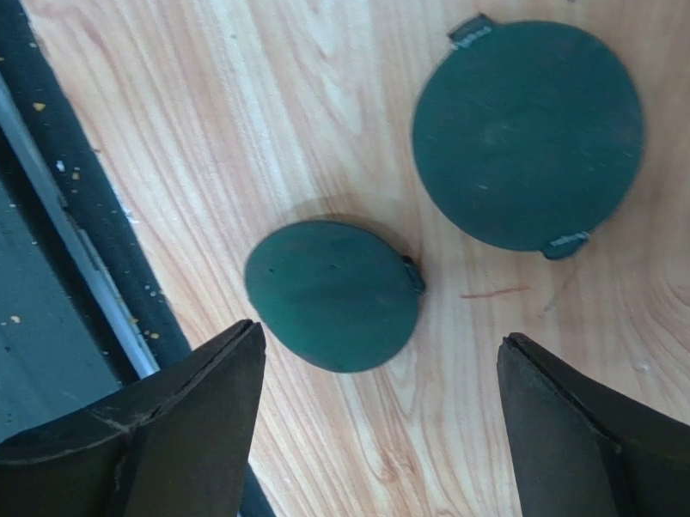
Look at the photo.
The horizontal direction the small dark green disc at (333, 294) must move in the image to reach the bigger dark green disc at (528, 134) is right.
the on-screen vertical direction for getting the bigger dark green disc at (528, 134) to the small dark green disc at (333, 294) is down
